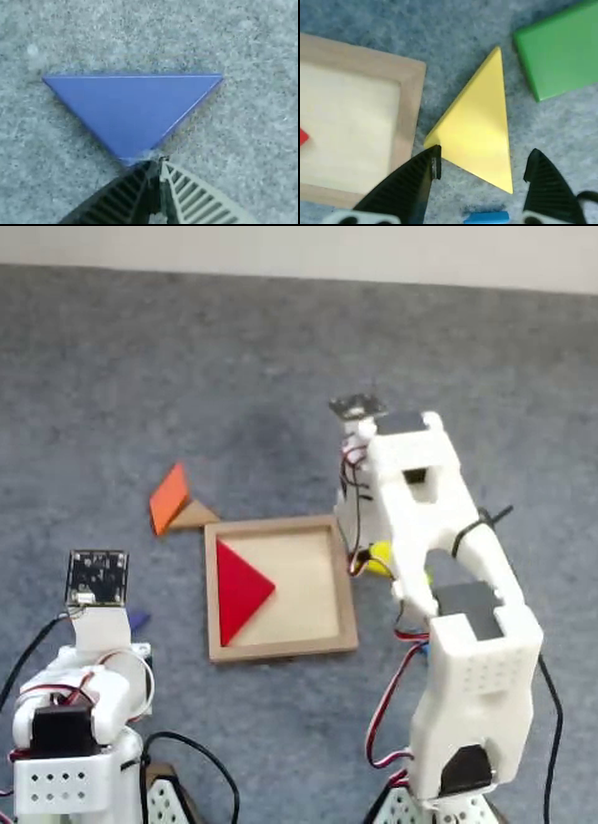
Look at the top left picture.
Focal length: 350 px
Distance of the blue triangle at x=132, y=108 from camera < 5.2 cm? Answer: no
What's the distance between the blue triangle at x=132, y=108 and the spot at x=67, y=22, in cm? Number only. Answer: 4.1
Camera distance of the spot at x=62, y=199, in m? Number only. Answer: 0.129
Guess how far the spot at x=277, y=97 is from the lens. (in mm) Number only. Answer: 123
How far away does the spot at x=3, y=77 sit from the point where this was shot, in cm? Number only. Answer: 13.4
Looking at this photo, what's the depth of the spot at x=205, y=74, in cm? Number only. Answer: 12.2
